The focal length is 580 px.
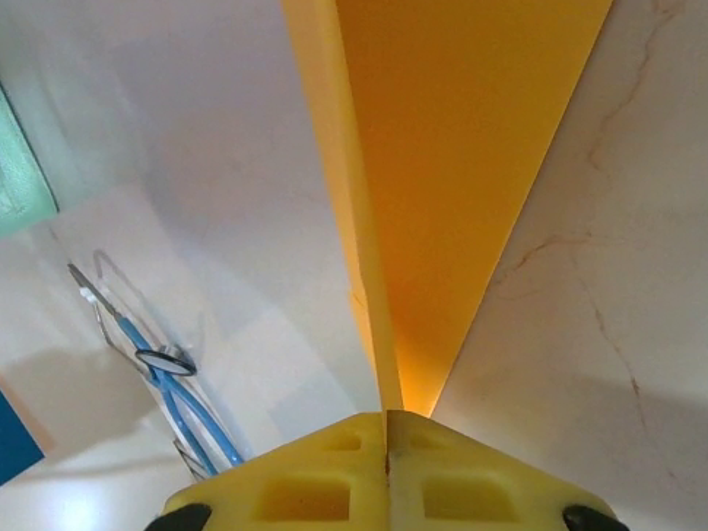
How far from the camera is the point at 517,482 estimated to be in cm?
7.0

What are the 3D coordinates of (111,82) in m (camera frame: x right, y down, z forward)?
(-0.114, -0.086, 0.270)

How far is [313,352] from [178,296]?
6.22 inches

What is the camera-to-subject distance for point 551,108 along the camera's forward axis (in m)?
0.098

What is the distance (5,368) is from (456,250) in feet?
2.224

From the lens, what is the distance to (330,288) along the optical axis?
203 millimetres

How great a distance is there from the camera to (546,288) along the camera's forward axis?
12.4cm

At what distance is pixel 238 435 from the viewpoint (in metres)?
0.448

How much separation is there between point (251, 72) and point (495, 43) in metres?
0.093

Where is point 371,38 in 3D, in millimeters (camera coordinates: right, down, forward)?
(4, -47, 115)

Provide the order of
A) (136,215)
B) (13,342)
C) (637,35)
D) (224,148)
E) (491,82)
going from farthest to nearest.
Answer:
(13,342) > (136,215) > (224,148) > (491,82) > (637,35)

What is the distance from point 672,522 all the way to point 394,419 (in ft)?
0.291

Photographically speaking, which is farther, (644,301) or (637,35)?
(644,301)

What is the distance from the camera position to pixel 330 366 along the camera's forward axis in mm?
239

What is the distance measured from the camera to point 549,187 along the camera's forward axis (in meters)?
0.109

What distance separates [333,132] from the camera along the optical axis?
0.491 feet

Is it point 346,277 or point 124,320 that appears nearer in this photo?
point 346,277

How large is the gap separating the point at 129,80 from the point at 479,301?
0.629 feet

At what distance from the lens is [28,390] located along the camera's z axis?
67.0 cm

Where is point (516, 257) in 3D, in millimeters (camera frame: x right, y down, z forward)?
(36, -2, 126)

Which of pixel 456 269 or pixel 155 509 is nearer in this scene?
pixel 456 269

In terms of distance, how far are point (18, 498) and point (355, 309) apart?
25.35 inches

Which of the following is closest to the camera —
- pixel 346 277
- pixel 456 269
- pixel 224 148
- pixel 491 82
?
pixel 491 82
